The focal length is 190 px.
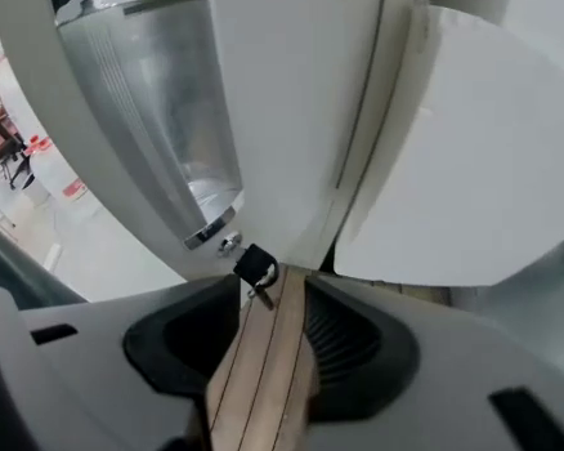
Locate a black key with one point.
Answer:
(256, 271)

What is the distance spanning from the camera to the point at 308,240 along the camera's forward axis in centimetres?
51.0

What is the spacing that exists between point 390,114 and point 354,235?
202mm

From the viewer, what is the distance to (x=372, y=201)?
0.253 meters

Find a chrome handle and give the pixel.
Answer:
[156, 92]

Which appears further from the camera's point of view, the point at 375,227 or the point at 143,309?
the point at 375,227

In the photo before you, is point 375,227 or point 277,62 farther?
point 375,227

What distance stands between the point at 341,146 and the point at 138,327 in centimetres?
29.2

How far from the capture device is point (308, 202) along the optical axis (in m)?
0.389

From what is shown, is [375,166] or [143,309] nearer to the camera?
[143,309]

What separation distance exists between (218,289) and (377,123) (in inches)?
10.35

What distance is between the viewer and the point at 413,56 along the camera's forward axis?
0.126 metres

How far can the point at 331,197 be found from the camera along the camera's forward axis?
364 millimetres

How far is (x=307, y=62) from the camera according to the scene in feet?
0.570

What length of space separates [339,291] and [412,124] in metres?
0.168

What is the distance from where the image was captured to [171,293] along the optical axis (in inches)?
2.79

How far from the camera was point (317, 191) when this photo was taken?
35.7cm

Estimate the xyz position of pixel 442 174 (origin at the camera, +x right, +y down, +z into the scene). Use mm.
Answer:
(188, -50, 188)

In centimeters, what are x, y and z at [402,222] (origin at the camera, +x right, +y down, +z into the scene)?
(17.9, 0.1, 27.1)
